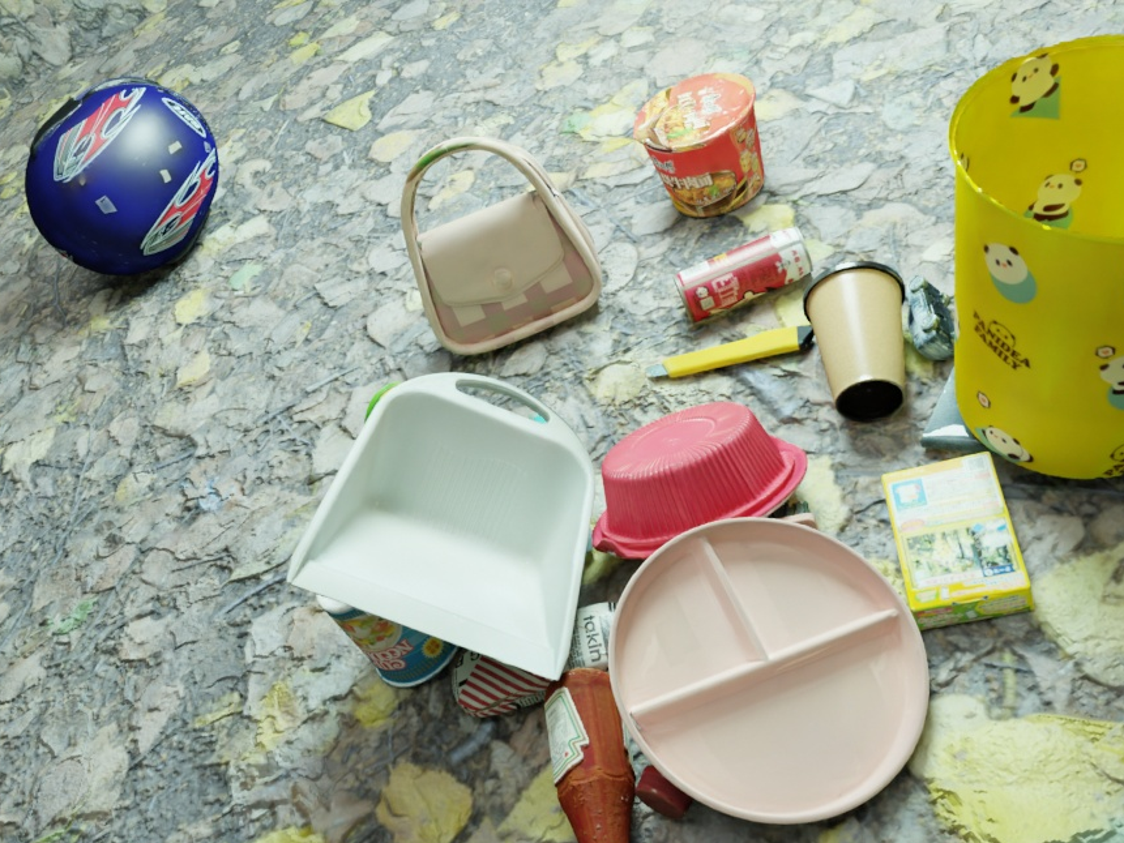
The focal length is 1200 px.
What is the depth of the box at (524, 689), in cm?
98.3
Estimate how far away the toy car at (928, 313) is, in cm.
108.6
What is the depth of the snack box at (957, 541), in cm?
92.5
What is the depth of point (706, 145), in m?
1.280
